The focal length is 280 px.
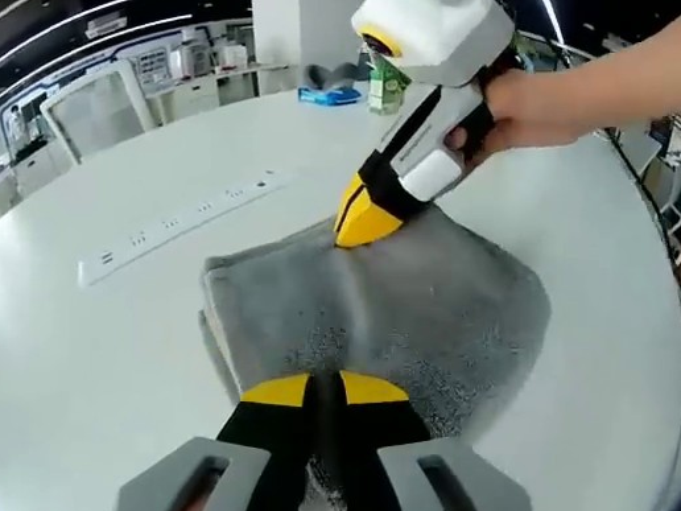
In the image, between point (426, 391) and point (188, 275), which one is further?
point (188, 275)

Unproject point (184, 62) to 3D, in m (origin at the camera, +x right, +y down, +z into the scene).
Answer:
(-1.782, -2.185, 2.245)

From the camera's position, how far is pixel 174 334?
0.535 feet

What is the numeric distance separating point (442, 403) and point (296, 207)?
0.225 m

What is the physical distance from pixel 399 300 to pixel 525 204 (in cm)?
27.4

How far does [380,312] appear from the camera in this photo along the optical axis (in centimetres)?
14.0

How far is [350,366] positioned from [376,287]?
0.047 metres

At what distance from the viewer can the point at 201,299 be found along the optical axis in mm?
188

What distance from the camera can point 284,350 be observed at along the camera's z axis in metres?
0.123

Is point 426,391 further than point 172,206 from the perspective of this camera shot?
No

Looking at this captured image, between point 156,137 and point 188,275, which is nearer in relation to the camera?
point 188,275

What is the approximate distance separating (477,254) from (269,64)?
3410 mm

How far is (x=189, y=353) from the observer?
0.505 ft

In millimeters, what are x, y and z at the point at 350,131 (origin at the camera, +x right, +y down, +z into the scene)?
(18, -224, 472)

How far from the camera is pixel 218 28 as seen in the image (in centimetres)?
413.5

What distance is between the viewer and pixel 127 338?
15.5 cm

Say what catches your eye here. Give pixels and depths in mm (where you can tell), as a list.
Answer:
- green-and-white carton [386, 87]: 551 mm
- round white desk [83, 349]
- white power strip [181, 223]: 260 mm

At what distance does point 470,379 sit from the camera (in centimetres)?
11.4
